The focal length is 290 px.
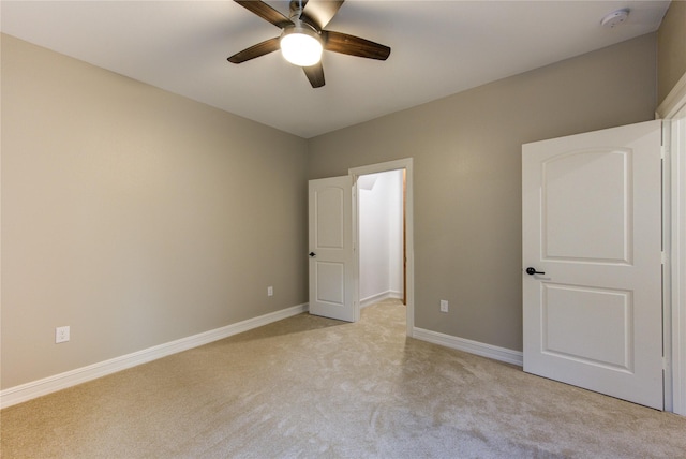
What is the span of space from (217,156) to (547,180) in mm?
3303

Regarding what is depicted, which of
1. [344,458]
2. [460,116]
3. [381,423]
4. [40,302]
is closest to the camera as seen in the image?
[344,458]

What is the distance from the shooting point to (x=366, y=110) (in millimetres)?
3418

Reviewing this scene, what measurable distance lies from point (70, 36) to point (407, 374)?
366cm

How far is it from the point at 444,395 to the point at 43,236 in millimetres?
3257

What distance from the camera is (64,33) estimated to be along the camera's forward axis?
2.06 metres

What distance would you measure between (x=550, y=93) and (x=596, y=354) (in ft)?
6.98

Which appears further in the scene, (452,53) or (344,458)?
(452,53)

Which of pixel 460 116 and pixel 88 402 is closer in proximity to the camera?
pixel 88 402

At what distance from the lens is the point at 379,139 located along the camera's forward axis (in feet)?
11.8

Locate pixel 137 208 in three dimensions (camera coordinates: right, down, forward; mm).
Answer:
(-1927, -196, 2711)

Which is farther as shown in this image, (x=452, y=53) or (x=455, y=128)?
(x=455, y=128)

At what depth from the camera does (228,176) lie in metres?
3.44

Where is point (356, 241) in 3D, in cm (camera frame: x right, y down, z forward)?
(18, 17, 387)

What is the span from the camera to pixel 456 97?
3.00 m

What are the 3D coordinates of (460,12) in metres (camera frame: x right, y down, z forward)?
(0.77, -1.42, 1.89)

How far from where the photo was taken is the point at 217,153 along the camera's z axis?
334 cm

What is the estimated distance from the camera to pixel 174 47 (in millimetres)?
2223

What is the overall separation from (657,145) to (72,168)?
4.32 meters

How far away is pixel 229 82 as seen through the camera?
274 centimetres

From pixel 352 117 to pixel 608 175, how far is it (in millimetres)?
2569

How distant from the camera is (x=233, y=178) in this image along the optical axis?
137 inches

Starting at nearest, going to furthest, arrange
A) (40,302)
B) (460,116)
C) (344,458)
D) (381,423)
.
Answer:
1. (344,458)
2. (381,423)
3. (40,302)
4. (460,116)
